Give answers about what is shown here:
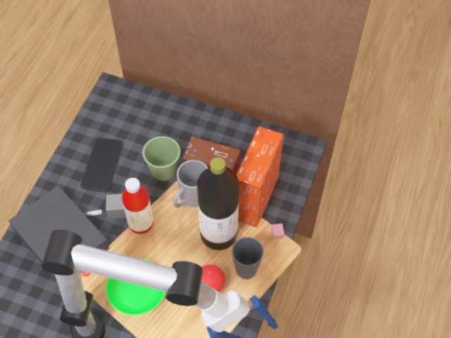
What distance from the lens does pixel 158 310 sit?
5.062 feet

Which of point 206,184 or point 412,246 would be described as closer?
point 206,184

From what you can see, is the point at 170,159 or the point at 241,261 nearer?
the point at 241,261

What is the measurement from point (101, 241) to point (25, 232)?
0.176 metres

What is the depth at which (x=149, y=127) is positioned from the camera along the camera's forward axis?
1804 millimetres

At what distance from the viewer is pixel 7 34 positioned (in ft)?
9.888

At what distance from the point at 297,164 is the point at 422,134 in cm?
116.9

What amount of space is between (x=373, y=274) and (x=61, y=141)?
4.006 ft

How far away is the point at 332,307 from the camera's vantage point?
93.13 inches

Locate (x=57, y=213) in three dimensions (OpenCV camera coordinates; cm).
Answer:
(-39.0, 10.4, 161.2)

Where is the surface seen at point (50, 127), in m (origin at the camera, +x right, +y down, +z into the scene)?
(-0.695, -0.166, 2.756)

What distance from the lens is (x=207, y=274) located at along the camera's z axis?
152.0 centimetres

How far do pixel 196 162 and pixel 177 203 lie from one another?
0.107 meters

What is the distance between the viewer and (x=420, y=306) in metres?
2.367

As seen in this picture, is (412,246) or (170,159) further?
(412,246)

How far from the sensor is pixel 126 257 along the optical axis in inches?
45.58

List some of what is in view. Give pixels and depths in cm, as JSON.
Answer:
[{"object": "phone", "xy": [102, 165], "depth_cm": 173.3}, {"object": "block", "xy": [277, 232], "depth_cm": 162.3}]

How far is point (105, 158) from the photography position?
5.721 ft
